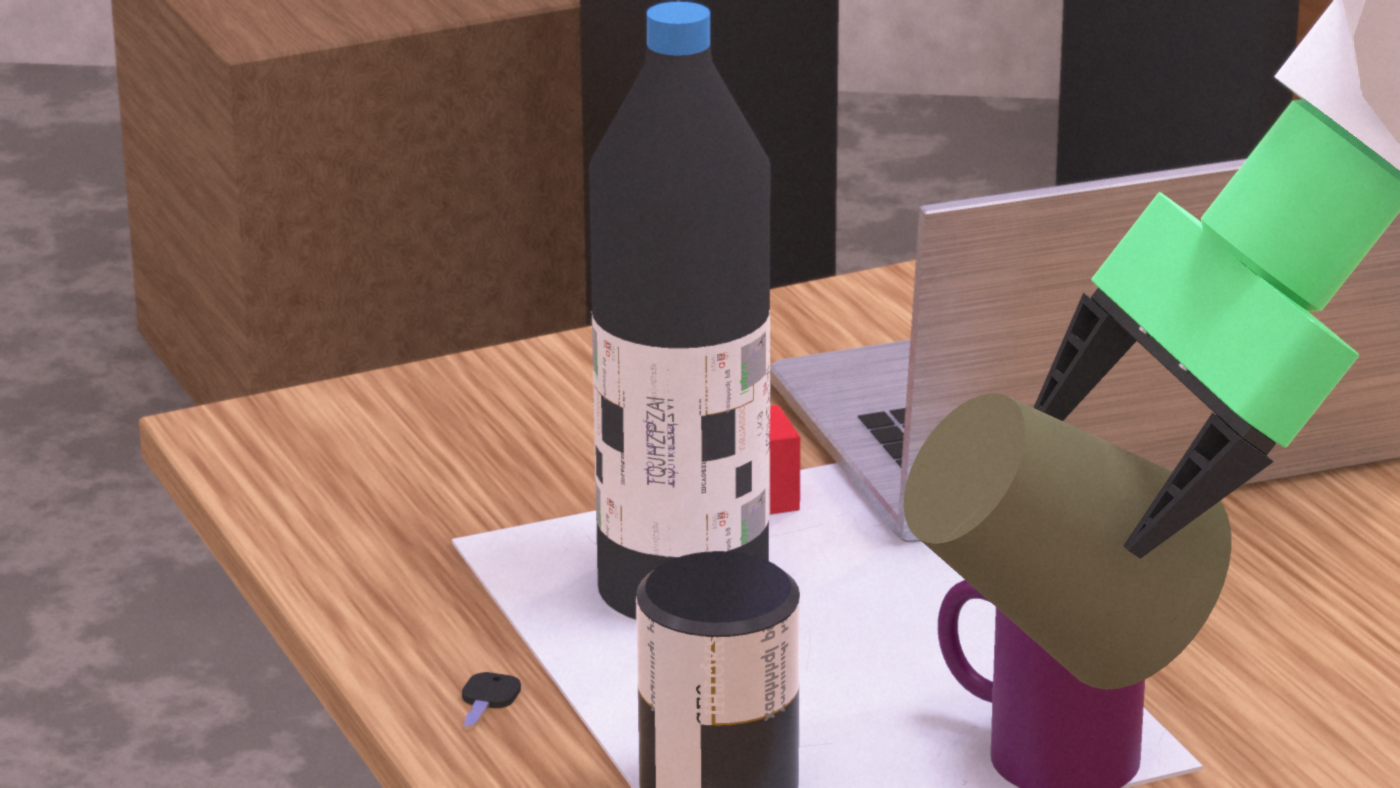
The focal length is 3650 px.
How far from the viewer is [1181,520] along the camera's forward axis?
1.328 m

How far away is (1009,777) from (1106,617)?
1.172ft

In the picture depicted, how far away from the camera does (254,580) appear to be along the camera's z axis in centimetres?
189.4

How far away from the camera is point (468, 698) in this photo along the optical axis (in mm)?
1771

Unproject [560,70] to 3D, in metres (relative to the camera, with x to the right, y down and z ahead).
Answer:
(-0.147, -0.340, 3.837)

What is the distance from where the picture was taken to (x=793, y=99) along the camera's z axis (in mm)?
3382

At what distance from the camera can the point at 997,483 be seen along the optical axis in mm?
1333

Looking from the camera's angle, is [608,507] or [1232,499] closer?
[608,507]

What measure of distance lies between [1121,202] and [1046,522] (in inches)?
20.85

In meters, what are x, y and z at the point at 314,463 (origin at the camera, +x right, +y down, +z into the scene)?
(-0.211, 0.038, 2.000)

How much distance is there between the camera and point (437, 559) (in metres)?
1.902

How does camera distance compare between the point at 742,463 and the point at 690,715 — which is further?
the point at 742,463

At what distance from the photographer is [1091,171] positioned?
11.905 ft

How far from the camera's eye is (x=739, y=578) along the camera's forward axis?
165.2 centimetres

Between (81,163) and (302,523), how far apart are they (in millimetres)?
2828

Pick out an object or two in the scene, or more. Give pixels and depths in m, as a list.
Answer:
- bottle (679, 316): 1.757 m
- cup (1064, 538): 1.339 m

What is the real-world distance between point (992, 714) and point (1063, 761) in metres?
0.046

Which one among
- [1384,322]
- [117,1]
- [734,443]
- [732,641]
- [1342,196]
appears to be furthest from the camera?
[117,1]
